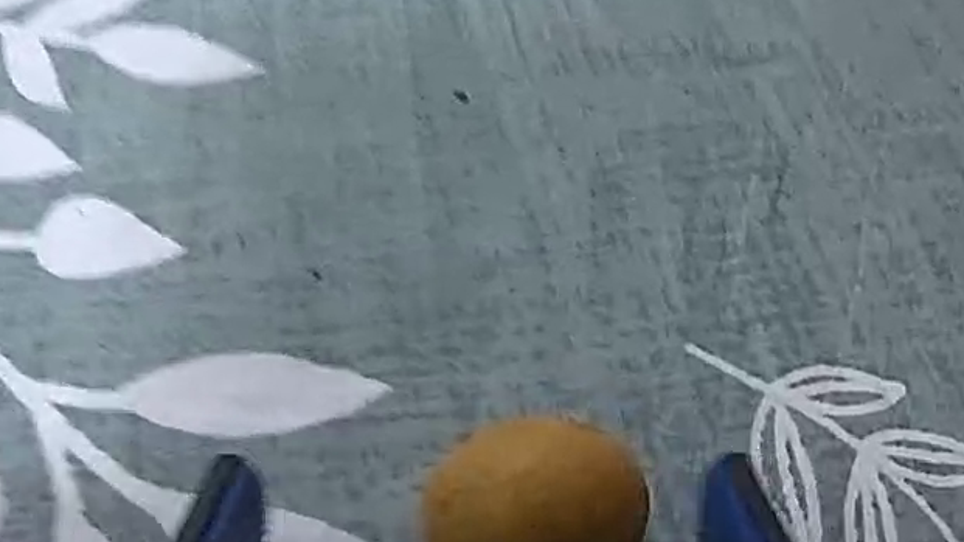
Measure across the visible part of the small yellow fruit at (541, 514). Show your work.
Physical size ≈ 2.8 cm
Edge pixels: (423, 514), (648, 514)
Size in the image = 648 - 423 = 225 px
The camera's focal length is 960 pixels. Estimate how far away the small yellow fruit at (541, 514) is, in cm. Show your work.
Depth = focal length × physical size / size in the image = 960 × 2.8 / 225 = 11.9 cm
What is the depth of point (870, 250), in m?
0.16
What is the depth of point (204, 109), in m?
0.19
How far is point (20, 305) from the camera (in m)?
0.15
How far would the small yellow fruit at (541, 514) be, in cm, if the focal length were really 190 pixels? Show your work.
Depth = focal length × physical size / size in the image = 190 × 2.8 / 225 = 2.4 cm
